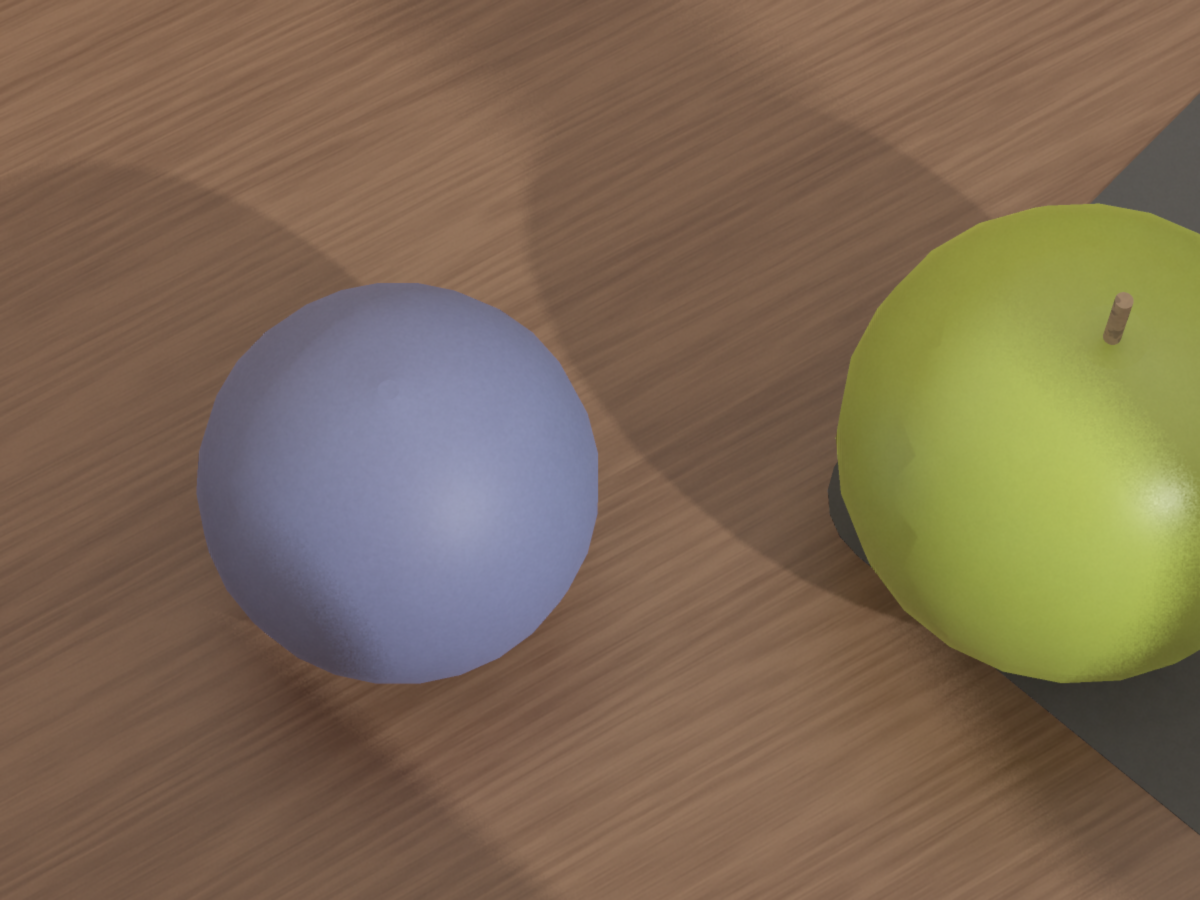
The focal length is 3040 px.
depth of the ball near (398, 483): 0.413 m
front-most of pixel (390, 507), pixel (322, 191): Pixel (390, 507)
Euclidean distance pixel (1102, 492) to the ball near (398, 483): 0.095 m
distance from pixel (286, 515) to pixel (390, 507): 0.015 m
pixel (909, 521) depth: 0.422 m
